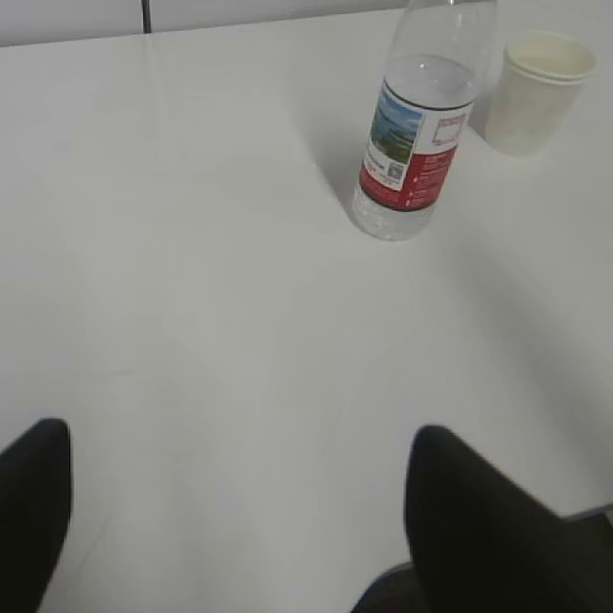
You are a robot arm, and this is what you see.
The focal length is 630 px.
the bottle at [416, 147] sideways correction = 5 in to the right
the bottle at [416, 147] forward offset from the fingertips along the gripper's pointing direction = 12 in
